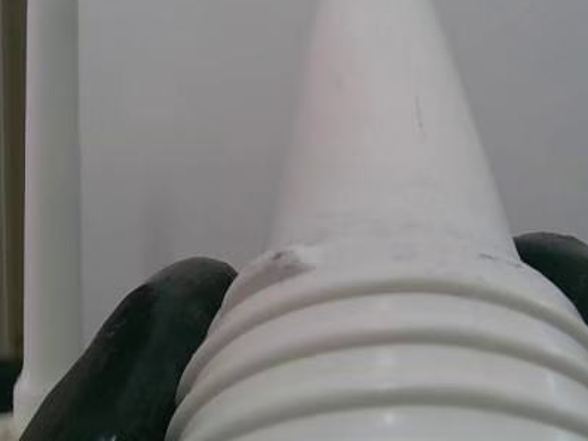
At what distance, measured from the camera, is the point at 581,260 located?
7.4cm

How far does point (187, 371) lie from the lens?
6.5 centimetres

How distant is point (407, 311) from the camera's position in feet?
0.19

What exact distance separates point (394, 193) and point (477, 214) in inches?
0.42

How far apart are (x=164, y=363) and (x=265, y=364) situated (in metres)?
0.01

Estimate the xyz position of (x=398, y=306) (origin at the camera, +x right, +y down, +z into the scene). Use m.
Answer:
(0.010, 0.008, 0.059)

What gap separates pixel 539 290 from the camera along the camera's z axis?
62 mm

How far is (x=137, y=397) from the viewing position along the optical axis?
0.06 metres

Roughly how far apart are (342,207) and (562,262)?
0.03 metres

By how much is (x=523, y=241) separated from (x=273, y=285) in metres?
0.04

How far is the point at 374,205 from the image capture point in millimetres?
66

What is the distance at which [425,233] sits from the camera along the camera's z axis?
0.209 feet

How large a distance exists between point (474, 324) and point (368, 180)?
0.02m

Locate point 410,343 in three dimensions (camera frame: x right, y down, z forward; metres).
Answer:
(0.011, 0.012, 0.058)

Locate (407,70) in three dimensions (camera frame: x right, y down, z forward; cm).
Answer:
(1.5, -1.9, 7.7)

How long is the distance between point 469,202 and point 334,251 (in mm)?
18

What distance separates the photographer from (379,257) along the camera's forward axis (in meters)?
0.06

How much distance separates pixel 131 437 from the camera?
62 mm
